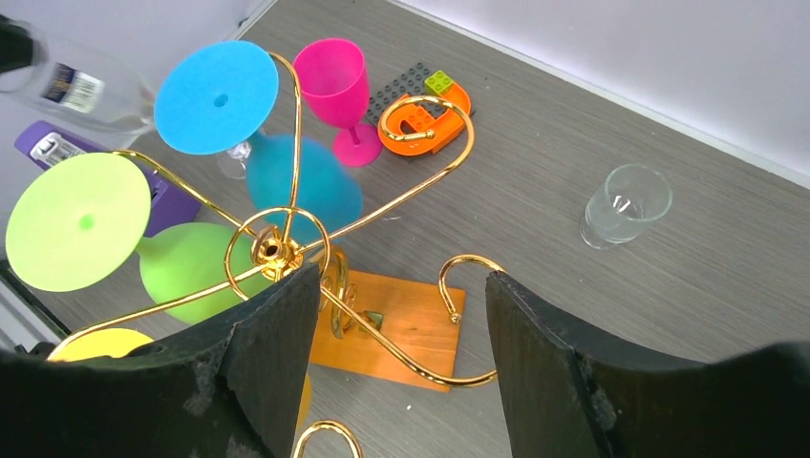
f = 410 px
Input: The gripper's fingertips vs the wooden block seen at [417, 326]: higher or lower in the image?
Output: higher
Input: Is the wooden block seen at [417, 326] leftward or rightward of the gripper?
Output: right
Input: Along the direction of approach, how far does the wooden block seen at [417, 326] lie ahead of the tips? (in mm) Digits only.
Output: 144
